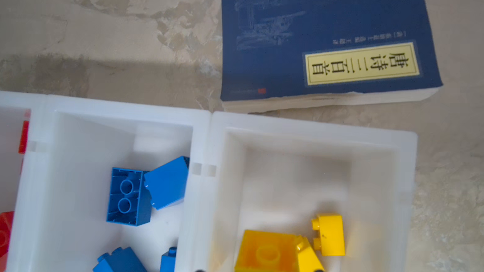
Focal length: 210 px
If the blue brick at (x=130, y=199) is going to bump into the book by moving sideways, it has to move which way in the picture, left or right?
right
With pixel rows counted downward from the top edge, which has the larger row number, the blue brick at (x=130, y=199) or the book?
the blue brick
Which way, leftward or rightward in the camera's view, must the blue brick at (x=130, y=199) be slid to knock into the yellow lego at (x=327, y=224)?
rightward
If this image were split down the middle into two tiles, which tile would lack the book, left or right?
left
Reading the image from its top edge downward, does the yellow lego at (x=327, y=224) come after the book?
yes
